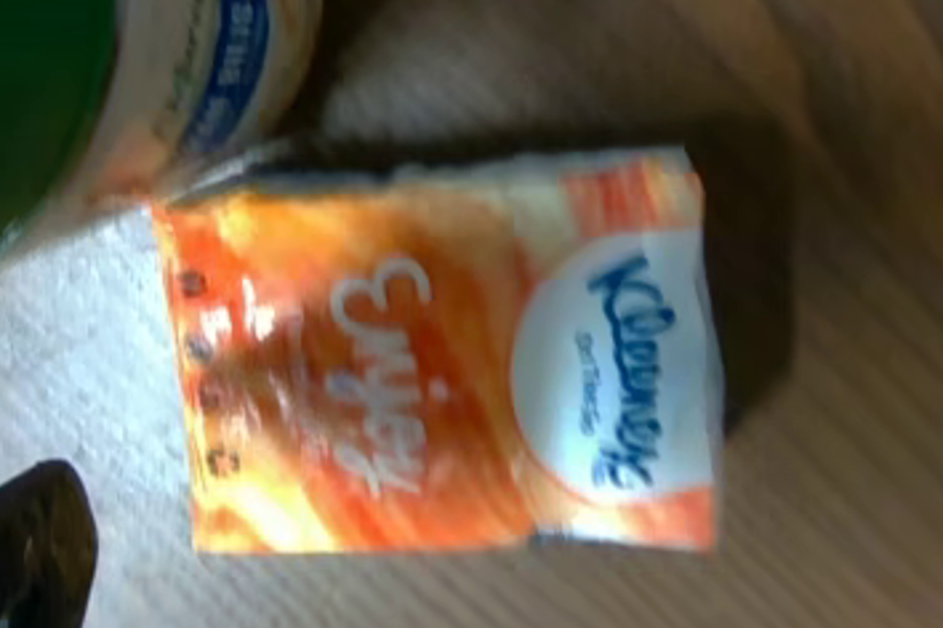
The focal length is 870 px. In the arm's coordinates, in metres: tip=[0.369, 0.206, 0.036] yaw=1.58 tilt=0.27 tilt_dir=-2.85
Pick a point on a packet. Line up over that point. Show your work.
Packet: at (451, 365)
Spot straight below the gripper: (514, 457)
Error right in the picture ~ -0.008 m
Error up in the picture ~ 0.012 m
Picture right, in the arm's axes = (cos(yaw), sin(yaw)) = (cos(1.58), sin(1.58)) = (-0.009, 1.000)
Picture up, in the arm's axes = (-sin(yaw), cos(yaw)) = (-1.000, -0.009)
Move = error right * picture right + error up * picture up = -0.008 * (-0.009, 1.000) + 0.012 * (-1.000, -0.009) = (-0.012, -0.008) m
Target = tip + move = (0.369, 0.206) + (-0.012, -0.008) = (0.357, 0.198) m
Distance to move = sqrt((-0.012)**2 + (-0.008)**2) = 0.014 m
Already lined up (within 0.02 m)? 0.014 < 0.02, so yes
